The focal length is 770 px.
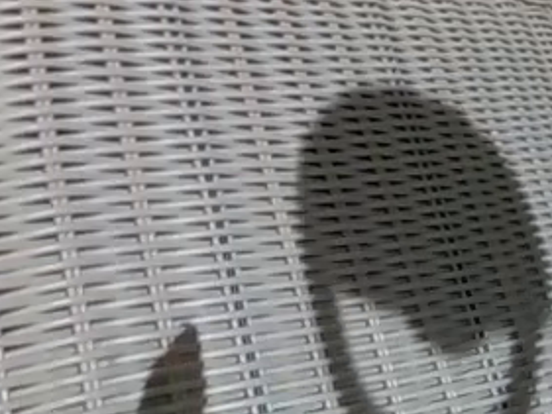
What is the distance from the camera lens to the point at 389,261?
276mm

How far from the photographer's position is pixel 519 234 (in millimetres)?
321

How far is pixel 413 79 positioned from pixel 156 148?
12.2cm

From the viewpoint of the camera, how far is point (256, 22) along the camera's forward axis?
0.271 meters

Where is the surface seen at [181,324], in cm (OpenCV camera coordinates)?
(-2.7, 3.4, 22.4)

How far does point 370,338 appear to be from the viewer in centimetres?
26.1

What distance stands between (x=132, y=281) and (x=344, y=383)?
77 mm

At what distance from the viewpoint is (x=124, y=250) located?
0.221m

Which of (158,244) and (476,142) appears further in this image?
(476,142)

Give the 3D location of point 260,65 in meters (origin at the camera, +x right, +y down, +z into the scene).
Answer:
(-0.006, -0.049, 0.267)

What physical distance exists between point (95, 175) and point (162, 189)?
0.071 ft

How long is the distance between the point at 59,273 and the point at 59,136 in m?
0.041

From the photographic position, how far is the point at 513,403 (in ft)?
0.941

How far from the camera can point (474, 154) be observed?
1.051 ft

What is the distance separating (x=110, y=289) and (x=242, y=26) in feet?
0.350

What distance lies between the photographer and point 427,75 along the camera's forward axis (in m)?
0.316

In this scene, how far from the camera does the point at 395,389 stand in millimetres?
260

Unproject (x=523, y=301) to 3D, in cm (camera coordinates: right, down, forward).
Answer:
(9.4, 3.6, 30.8)
